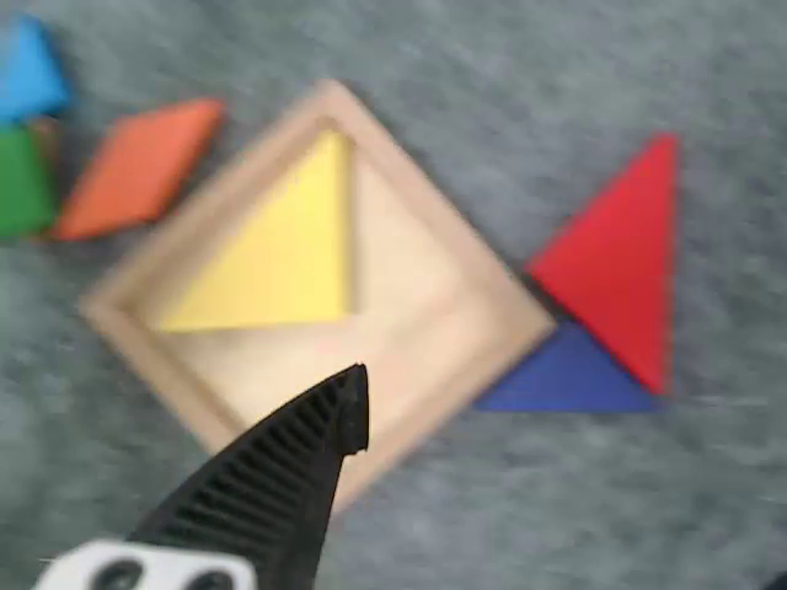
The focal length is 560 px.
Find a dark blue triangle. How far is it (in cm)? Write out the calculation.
Location: (566, 375)
Opposite edges: (565, 410), (566, 322)
Apparent size = sqrt((566 - 565)^2 + (410 - 322)^2) = 88 px
Actual size ≈ 3.3 cm
Depth = focal length * actual size / apparent size = 560 * 3.3 / 88 = 21.0 cm
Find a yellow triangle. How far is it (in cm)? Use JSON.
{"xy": [284, 252], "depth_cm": 21.8}
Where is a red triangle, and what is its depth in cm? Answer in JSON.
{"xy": [615, 263], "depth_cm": 20.7}
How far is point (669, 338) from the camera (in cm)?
21.4
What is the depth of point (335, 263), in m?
0.214
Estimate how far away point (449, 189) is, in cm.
21.6
